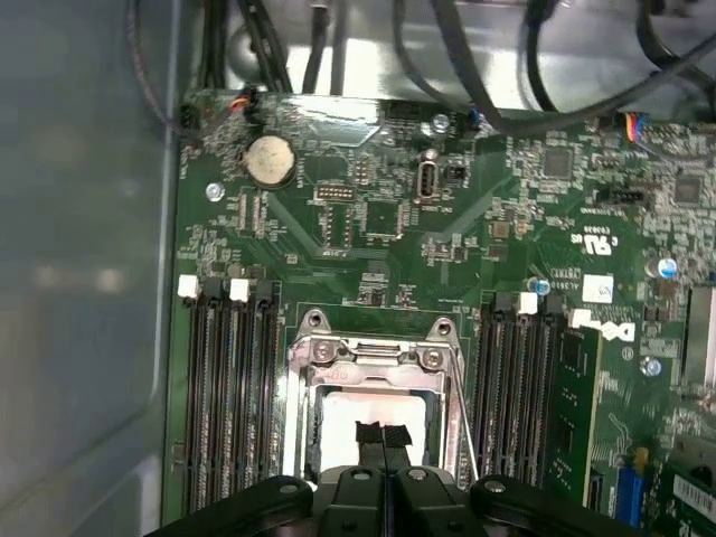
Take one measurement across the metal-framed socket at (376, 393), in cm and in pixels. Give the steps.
Physical span ≈ 7.8 cm
Endpoints: (287, 390), (465, 397)
Span in the image = √((465 − 287)² + (397 − 390)²) = 178 px
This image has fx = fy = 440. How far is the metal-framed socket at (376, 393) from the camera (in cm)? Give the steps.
Distance from the camera = focal length × physical span / span in the image = 440 × 7.8 / 178 = 19.3 cm
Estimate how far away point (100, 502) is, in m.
0.153
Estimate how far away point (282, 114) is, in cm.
19.2
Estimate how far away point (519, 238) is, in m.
0.194
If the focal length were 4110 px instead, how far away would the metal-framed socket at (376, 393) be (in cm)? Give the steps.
Distance from the camera = focal length × physical span / span in the image = 4110 × 7.8 / 178 = 180.1 cm
